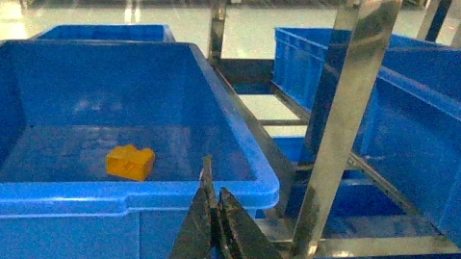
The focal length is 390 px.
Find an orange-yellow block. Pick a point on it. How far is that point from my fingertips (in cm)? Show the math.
Where the fingertips would meet: at (211, 204), depth ~ 10.0 cm
Orange-yellow block: at (129, 161), depth ~ 59.0 cm
Forward = object depth - fingertip depth = 59.0 - 10.0 = 49.0 cm
Right of the fingertips ~ -8.2 cm
Down from the fingertips ~ 4.6 cm
Straight-line distance = sqrt(forward**2 + right**2 + down**2) = sqrt(49.0**2 + (-8.2)**2 + 4.6**2) = 49.9 cm
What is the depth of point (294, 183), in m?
0.482
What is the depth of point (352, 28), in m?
0.350
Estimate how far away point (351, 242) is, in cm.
51.2
